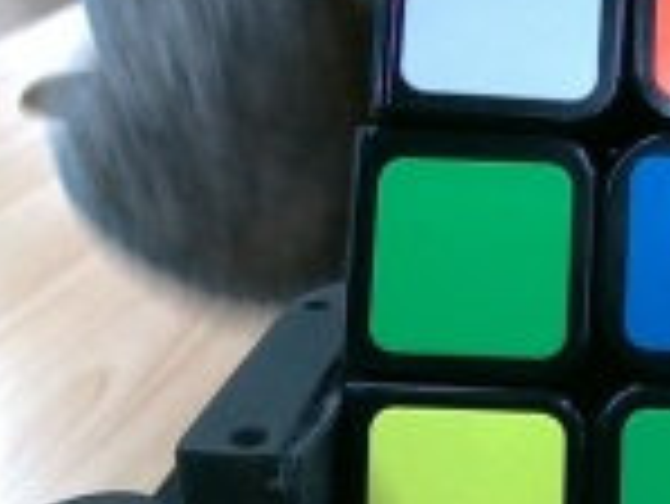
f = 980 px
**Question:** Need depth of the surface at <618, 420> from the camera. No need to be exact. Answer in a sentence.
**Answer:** The depth of the surface at <618, 420> is 76 mm.

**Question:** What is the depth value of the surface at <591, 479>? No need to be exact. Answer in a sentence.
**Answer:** From the viewpoint of this photo, the surface at <591, 479> is 77 mm away.

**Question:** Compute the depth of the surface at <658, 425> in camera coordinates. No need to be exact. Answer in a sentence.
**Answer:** From the lens, the surface at <658, 425> is about 75 mm away.

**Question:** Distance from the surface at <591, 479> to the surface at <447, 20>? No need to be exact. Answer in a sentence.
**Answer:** Taking depth into account, the surface at <447, 20> and the surface at <591, 479> are 40 mm apart.

